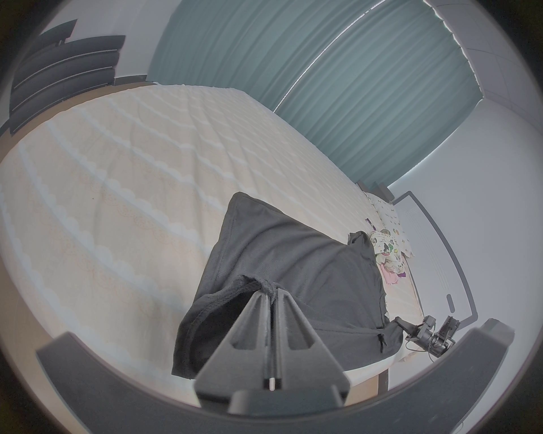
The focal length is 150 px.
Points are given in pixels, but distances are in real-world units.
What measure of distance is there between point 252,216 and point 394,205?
1925 millimetres

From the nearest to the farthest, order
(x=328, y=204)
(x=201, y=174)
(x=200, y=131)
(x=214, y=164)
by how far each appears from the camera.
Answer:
(x=201, y=174) → (x=214, y=164) → (x=200, y=131) → (x=328, y=204)

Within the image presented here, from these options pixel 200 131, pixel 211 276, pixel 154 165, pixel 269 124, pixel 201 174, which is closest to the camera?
pixel 211 276

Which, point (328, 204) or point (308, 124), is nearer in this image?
point (328, 204)

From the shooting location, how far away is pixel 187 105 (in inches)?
13.46

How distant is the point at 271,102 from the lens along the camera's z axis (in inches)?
50.24

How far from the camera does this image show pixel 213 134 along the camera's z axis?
1.080 ft

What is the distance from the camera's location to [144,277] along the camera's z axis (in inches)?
4.55

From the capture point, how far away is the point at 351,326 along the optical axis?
217 millimetres

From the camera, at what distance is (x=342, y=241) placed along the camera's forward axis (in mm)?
433

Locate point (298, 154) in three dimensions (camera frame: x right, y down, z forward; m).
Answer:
(0.128, -0.292, 0.648)

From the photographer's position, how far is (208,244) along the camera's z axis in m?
0.183

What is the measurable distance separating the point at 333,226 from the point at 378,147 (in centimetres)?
163.9

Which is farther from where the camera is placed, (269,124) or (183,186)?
(269,124)

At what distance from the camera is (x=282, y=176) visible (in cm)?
41.9

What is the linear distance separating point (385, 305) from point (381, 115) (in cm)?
174.1

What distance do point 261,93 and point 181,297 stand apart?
5.700 feet

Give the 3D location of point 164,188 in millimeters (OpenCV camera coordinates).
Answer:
(-153, -42, 182)

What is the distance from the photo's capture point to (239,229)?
21.6 cm

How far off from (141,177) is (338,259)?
422 mm

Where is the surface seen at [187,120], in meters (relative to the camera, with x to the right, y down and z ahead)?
(-0.210, -0.243, 0.300)

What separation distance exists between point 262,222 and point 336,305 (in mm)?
211

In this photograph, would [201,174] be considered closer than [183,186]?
No
